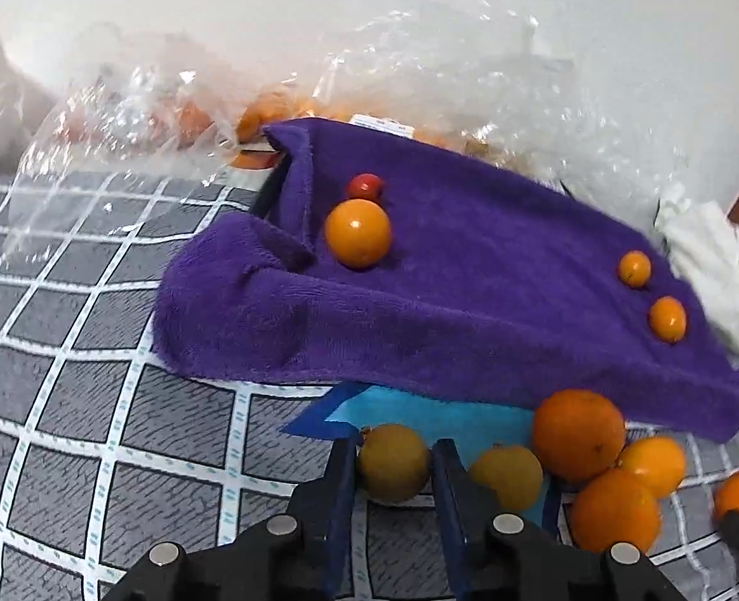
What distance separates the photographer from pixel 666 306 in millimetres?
233

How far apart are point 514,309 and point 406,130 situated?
200 millimetres

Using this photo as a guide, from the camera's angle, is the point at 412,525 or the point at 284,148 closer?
the point at 412,525

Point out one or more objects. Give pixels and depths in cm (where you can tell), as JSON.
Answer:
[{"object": "dull yellow-green fruit", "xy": [393, 463], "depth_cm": 10.8}, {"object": "blue sheet", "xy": [463, 418], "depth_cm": 14.9}, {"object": "yellow fruit", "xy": [505, 477], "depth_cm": 11.3}, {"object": "checked bedspread", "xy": [50, 406]}]

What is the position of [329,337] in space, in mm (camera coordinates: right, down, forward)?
(-14, 13, 139)

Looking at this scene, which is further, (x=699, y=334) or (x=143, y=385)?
(x=699, y=334)

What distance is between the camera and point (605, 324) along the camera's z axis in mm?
229

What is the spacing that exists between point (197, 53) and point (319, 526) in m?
0.355

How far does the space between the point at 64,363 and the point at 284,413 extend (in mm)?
96

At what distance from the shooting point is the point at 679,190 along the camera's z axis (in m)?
0.442

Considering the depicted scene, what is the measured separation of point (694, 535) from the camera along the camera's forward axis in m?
0.120

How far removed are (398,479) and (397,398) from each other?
45mm

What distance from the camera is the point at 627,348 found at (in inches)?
8.39

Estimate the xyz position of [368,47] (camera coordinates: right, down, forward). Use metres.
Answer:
(-0.005, -0.248, 0.324)

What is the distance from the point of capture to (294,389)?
0.143 meters

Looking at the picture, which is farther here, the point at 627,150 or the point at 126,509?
the point at 627,150

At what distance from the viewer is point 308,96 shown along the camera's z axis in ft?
1.089

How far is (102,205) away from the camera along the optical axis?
0.638 feet
